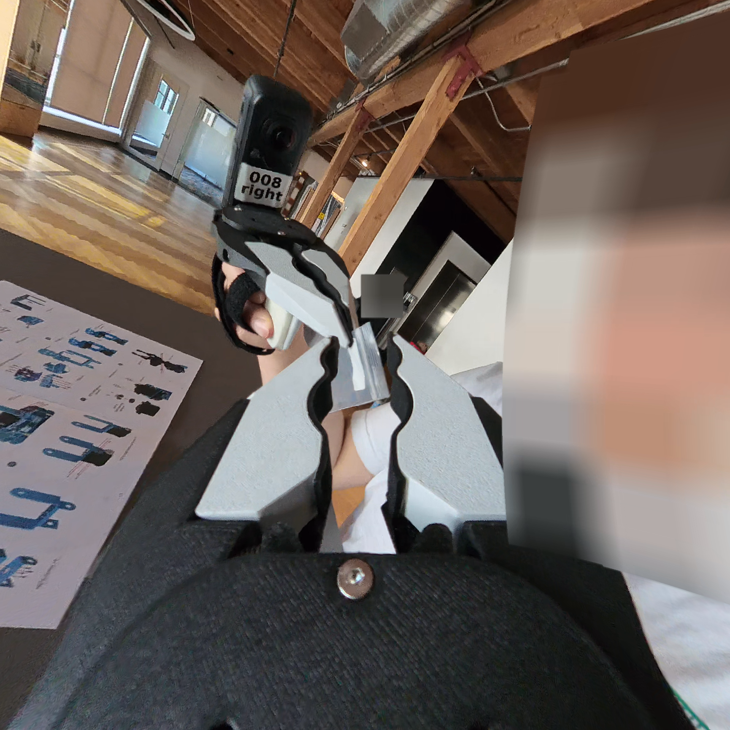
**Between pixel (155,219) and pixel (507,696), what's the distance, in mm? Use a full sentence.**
distance from pixel (155,219) to pixel (507,696) is roughly 6204 mm

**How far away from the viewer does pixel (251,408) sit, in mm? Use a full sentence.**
The z-distance from the camera to pixel (251,408) is 91 mm.

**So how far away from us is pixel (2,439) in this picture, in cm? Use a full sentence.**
Seen from the camera, pixel (2,439) lies at a depth of 27.8 cm.

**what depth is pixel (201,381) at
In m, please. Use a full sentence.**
Relative to the camera, pixel (201,381) sits at a depth of 0.521 m.

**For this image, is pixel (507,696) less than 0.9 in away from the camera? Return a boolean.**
False

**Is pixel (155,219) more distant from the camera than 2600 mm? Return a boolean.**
True

